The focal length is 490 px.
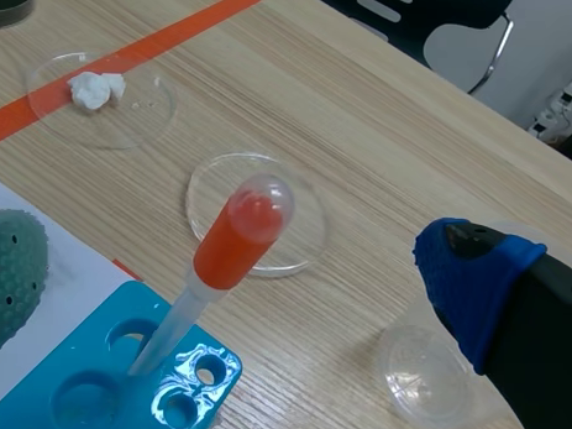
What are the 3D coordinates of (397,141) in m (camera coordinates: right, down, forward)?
(0.091, -0.060, 0.401)

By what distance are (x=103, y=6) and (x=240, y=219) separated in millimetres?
354

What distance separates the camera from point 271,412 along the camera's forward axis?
0.744 feet

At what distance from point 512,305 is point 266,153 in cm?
25.8

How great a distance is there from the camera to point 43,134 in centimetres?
27.9

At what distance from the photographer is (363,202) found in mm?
341

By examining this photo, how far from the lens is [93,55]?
0.34 m

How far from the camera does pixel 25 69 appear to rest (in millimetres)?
304

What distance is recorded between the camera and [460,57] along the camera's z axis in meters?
1.55

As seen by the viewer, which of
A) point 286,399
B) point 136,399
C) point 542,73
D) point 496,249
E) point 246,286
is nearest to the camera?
point 496,249

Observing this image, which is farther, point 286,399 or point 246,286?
point 246,286

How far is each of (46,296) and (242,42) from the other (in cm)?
27.3

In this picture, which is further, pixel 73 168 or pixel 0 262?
pixel 73 168

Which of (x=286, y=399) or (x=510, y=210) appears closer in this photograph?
(x=286, y=399)

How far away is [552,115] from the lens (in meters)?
1.58

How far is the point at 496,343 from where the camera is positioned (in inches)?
3.73

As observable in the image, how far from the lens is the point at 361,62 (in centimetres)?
45.9

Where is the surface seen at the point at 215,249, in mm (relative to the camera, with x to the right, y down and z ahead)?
(-14, 7, 95)

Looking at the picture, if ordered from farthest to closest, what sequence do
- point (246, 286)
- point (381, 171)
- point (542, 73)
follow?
point (542, 73)
point (381, 171)
point (246, 286)

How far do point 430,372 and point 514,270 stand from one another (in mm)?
194

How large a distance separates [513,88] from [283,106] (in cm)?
154.0

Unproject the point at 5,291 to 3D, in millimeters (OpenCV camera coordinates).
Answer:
(-57, 16, 96)

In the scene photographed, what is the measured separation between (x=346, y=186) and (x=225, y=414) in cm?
18.3
